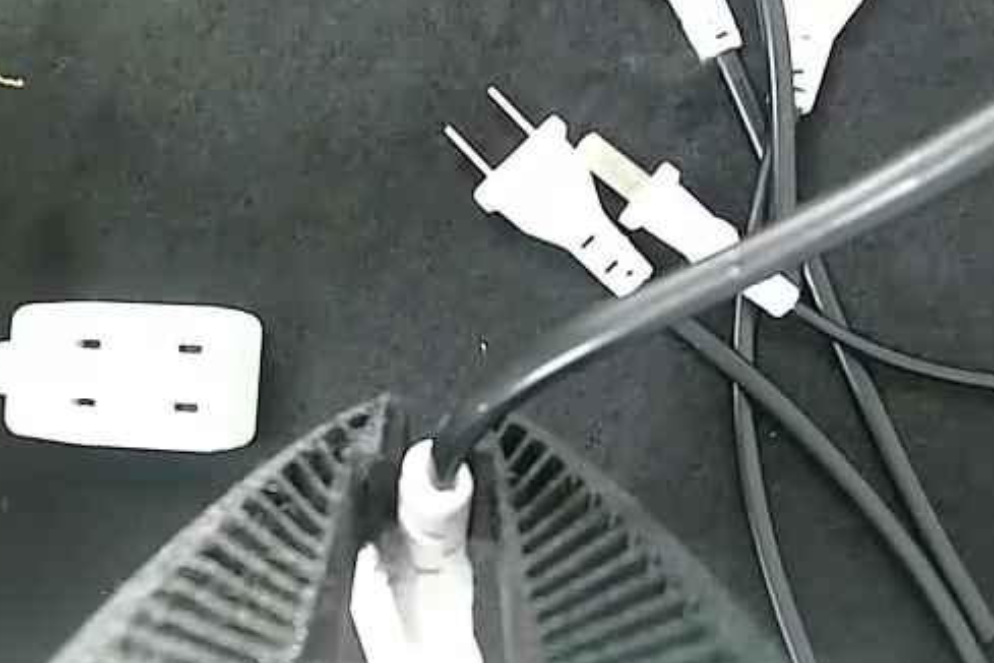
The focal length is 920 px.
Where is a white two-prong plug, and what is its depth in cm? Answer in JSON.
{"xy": [415, 633], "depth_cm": 13.1}
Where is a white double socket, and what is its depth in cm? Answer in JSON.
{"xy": [133, 377], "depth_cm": 18.6}
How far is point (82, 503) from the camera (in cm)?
20.4
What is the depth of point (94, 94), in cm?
21.3
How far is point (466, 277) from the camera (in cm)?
19.9
